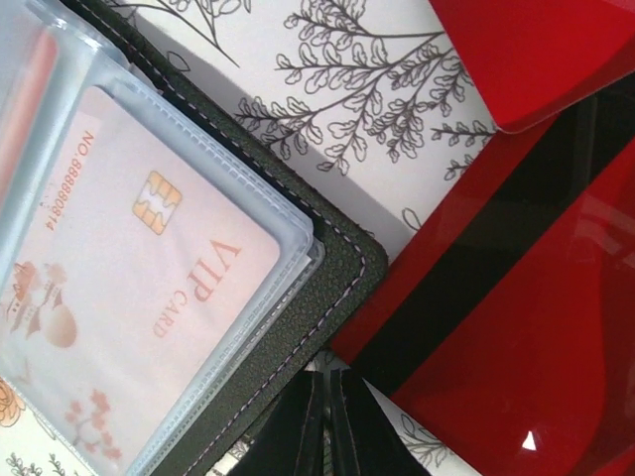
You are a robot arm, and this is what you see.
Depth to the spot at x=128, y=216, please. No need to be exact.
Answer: Roughly 4 in.
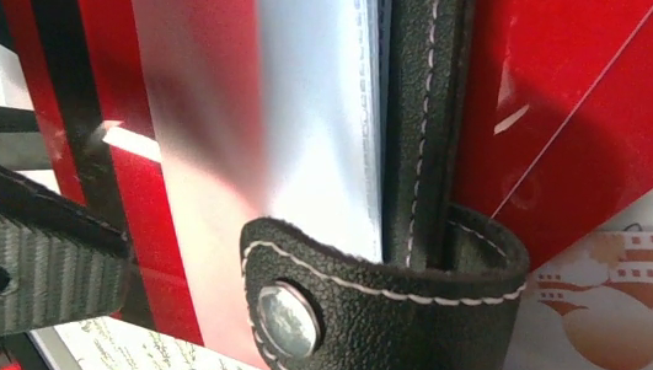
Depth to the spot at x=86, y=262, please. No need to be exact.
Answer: Roughly 3 in.
